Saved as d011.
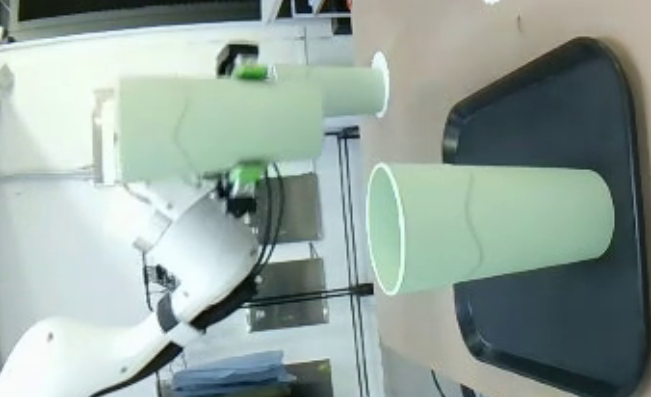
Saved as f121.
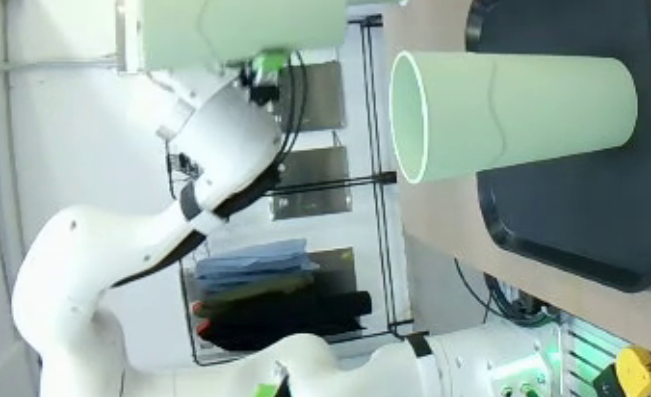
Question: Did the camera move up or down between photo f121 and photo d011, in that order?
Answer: up

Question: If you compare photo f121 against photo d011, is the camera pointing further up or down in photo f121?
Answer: down

